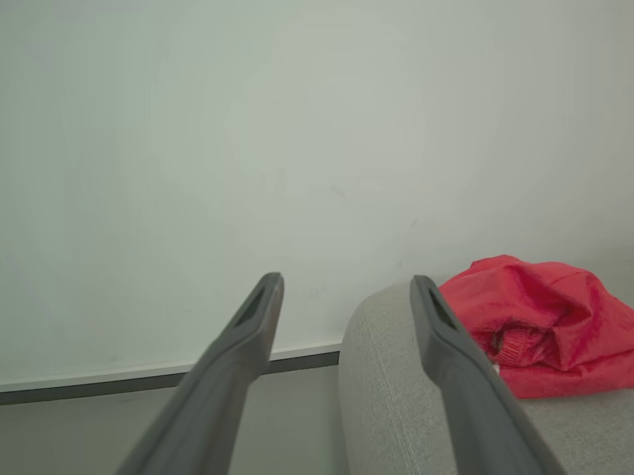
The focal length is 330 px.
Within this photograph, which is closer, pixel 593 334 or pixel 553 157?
pixel 593 334

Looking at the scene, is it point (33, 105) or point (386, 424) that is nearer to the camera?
point (386, 424)

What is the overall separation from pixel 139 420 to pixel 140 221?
16.99 inches

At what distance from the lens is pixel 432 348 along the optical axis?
79 mm

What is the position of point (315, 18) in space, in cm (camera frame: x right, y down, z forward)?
(-0.2, -36.4, 55.8)

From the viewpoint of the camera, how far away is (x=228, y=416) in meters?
0.069

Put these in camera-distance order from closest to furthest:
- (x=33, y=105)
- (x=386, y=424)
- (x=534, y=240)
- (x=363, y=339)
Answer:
(x=386, y=424)
(x=363, y=339)
(x=33, y=105)
(x=534, y=240)

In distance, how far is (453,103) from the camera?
609 millimetres

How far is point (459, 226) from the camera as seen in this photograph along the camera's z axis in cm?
69.3

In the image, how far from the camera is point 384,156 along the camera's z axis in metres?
0.638

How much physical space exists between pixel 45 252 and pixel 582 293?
0.862m

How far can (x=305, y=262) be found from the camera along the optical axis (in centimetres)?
70.6

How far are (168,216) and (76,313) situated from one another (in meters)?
0.308

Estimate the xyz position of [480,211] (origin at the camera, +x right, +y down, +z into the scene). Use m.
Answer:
(0.358, -0.059, 0.684)

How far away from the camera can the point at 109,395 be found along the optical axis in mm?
786

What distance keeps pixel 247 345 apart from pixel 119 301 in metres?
0.758

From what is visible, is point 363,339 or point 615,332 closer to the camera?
point 615,332

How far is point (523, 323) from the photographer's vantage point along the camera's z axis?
0.788 ft

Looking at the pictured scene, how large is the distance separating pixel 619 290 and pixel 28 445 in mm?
1090

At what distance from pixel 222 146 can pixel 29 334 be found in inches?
23.70

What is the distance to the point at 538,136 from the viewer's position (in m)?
0.634

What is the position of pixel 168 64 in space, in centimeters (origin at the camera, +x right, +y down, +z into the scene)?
(-24.5, -28.6, 57.5)

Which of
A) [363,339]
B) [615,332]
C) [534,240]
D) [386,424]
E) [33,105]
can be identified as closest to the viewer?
[615,332]
